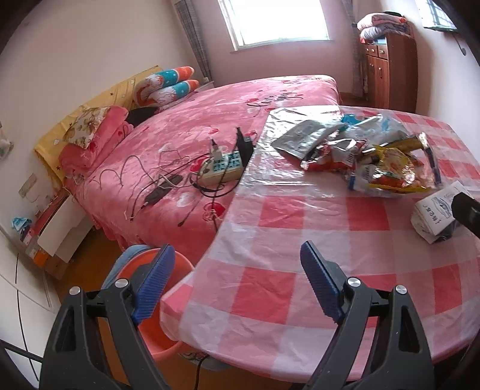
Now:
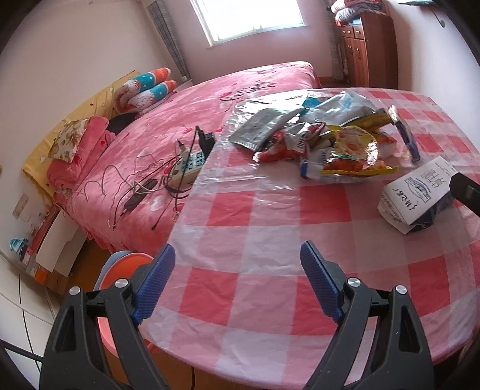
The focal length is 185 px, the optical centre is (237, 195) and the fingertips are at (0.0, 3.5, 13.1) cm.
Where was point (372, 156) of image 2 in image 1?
[410, 176]
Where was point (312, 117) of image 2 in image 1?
[353, 134]
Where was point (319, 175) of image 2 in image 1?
[365, 188]
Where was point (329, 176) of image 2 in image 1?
[372, 190]
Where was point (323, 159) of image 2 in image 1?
[367, 174]
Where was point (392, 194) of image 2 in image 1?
[423, 210]
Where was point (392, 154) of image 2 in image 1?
[419, 175]
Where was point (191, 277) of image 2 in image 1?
[245, 277]
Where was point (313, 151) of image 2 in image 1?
[359, 166]
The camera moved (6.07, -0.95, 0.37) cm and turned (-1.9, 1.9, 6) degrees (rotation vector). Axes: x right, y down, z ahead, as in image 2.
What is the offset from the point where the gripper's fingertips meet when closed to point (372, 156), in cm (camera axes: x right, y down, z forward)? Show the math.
Same point in image 1: (410, 176)
Lens distortion: too large to triangulate
Depth ≈ 14.8 cm
Right of the camera ≈ 13.8 cm
Down from the camera ≈ -4.0 cm
From the fingertips = (right, down, depth) − fingertips = (13.8, -4.0, 14.8) − (0.0, 3.5, 13.1) = (13.8, -7.5, 1.7) cm
Between the fingers? no
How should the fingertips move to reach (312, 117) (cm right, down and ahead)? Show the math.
Same point in image 1: (353, 134)
Lens distortion: too large to triangulate
Depth ≈ 27.0 cm
Right of the camera ≈ 12.6 cm
Down from the camera ≈ -13.1 cm
From the fingertips = (right, down, depth) − fingertips = (12.6, -13.1, 27.0) − (0.0, 3.5, 13.1) = (12.6, -16.6, 13.9) cm
Between the fingers? no
